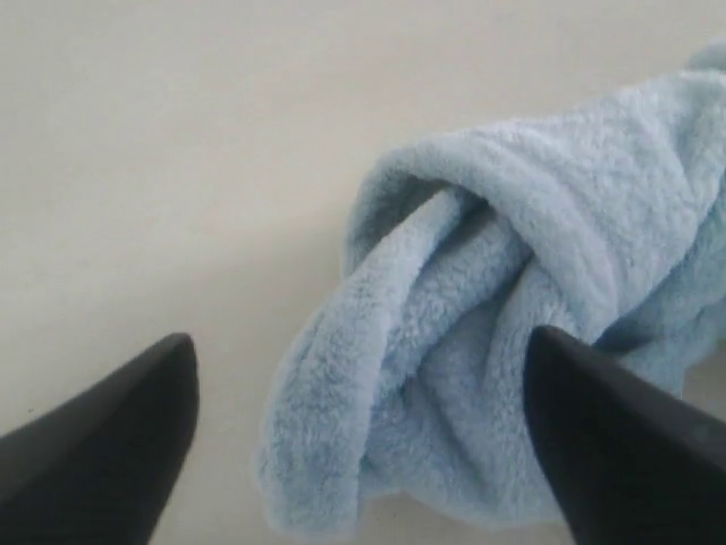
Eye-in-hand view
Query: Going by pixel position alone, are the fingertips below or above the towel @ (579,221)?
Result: below
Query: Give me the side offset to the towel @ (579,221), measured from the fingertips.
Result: 6.3 cm to the right
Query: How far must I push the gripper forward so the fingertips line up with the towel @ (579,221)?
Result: ~5.8 cm
